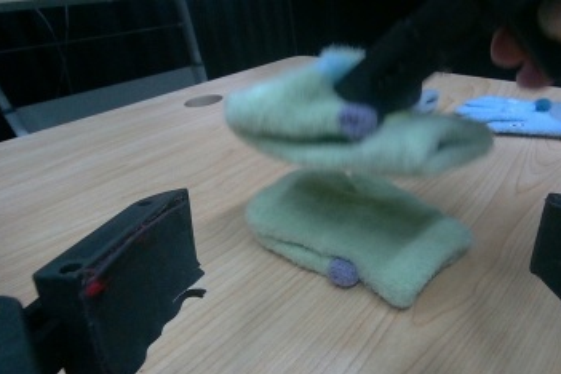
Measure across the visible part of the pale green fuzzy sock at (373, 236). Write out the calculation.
Actual size ≈ 10.6 cm
Edges: (264, 190), (444, 266)
Apparent size = √((444 - 264)² + (266 - 190)²) = 195 px
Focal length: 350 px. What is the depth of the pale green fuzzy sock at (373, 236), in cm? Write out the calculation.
Depth = focal length × actual size / apparent size = 350 × 10.6 / 195 = 19.0 cm
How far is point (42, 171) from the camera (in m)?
0.309
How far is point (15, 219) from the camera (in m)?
0.247
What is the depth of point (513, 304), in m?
0.156
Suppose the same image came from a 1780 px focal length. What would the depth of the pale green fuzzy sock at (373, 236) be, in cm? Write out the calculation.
Depth = focal length × actual size / apparent size = 1780 × 10.6 / 195 = 96.8 cm
